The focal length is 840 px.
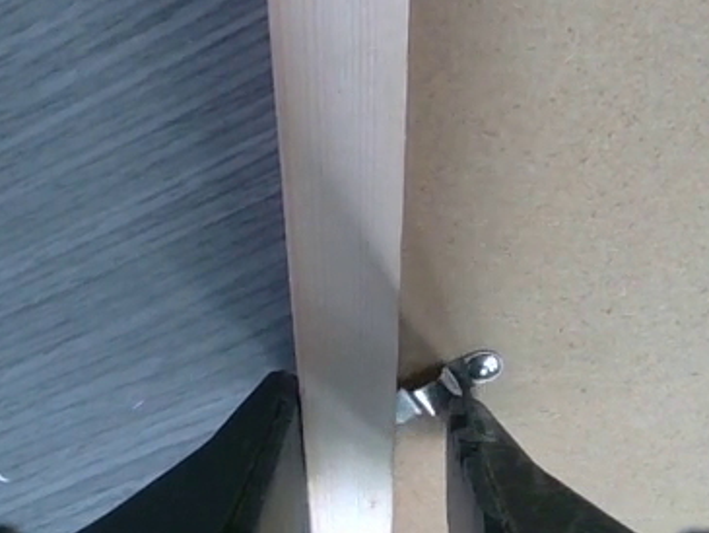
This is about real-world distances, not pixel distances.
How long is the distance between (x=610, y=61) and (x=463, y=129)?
0.90 inches

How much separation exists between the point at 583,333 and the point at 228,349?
0.064 m

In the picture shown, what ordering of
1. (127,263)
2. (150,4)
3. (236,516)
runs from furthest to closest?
(127,263) > (150,4) > (236,516)

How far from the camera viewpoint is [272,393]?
0.137 metres

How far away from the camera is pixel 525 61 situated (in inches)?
4.60

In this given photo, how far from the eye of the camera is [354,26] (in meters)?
0.109

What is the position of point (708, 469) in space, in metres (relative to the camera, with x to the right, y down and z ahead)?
(0.079, 0.045, 0.181)

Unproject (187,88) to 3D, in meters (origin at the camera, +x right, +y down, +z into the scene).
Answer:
(-0.023, -0.024, 0.117)

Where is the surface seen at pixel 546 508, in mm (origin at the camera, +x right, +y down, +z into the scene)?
(21, 26, 88)

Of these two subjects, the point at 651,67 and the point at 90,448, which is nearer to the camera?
the point at 651,67

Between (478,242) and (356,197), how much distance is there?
0.025 metres

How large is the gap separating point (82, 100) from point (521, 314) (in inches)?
3.15

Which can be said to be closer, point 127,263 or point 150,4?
point 150,4

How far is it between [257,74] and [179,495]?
57mm

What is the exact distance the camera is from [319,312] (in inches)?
5.34

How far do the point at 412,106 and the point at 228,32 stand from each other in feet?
0.089

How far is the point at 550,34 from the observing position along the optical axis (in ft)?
0.375

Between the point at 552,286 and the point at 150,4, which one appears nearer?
the point at 150,4

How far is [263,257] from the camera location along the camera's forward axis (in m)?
0.137

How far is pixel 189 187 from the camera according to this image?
0.418ft

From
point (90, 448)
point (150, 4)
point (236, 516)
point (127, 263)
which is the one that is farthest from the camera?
point (90, 448)

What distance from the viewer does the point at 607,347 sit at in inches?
6.09

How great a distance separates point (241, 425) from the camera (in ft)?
0.390
